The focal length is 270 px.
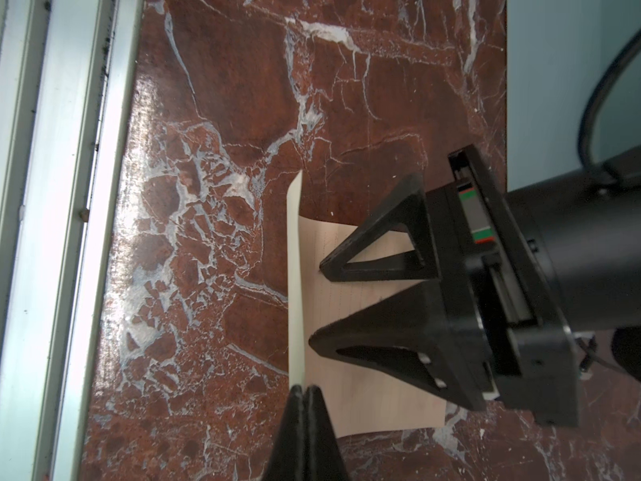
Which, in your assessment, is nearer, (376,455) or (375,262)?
(375,262)

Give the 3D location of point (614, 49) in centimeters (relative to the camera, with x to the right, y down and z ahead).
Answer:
(28.1, -17.1, 27.9)

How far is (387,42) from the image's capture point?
0.20 meters

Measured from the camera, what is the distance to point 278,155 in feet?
0.58

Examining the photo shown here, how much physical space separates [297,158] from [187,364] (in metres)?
0.14

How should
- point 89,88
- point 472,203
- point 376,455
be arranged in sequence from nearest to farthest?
point 472,203, point 89,88, point 376,455

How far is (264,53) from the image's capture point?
0.17 m

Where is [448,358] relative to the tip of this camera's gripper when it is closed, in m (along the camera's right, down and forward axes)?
(0.050, -0.013, 0.001)

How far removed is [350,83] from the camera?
193 millimetres

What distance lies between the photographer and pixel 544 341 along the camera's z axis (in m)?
0.07

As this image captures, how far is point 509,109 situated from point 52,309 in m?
0.35

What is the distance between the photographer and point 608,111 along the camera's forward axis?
10.95 inches

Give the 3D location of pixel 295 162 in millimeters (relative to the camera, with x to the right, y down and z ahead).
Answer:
(-18, -49, 182)

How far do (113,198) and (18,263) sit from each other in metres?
0.06

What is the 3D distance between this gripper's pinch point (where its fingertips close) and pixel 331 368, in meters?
0.10

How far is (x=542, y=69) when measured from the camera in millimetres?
250

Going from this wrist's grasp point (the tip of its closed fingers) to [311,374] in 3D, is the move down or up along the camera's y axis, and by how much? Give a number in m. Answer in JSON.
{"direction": "down", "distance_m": 0.035}

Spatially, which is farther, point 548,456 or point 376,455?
point 548,456

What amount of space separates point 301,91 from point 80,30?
127 mm

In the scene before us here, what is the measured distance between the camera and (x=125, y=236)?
15.0cm

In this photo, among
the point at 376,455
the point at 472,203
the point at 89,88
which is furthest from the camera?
the point at 376,455

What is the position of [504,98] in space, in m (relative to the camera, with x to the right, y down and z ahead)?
(0.154, -0.111, 0.238)

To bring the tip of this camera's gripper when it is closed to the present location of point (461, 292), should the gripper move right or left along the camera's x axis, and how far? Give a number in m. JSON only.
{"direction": "right", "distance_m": 0.052}

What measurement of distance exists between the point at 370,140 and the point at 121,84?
0.16m

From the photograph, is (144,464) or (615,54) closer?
(144,464)

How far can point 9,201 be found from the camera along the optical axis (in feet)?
0.43

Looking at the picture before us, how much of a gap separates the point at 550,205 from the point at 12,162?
0.24m
